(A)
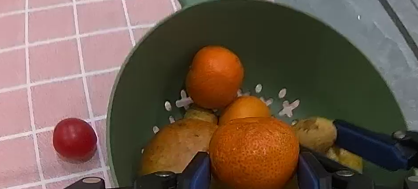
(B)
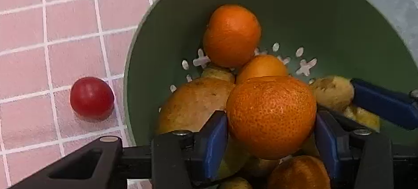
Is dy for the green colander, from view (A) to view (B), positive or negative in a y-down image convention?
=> negative
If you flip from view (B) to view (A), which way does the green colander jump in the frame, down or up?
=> down
